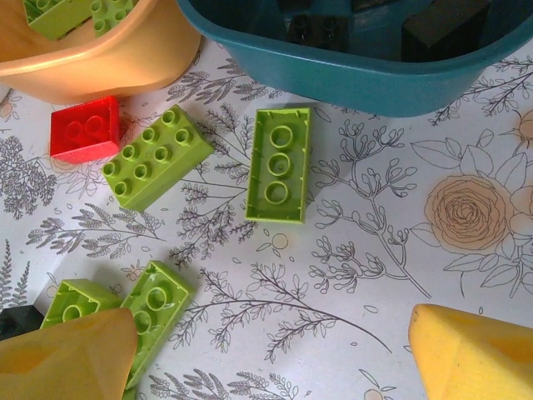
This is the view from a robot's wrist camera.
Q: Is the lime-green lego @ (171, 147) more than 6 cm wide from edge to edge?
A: no
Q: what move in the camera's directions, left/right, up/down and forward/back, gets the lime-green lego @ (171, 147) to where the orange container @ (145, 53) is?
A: left by 1.1 cm, then up by 5.1 cm, then back by 1.2 cm
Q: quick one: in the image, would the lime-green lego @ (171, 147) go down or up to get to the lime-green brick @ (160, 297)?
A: down
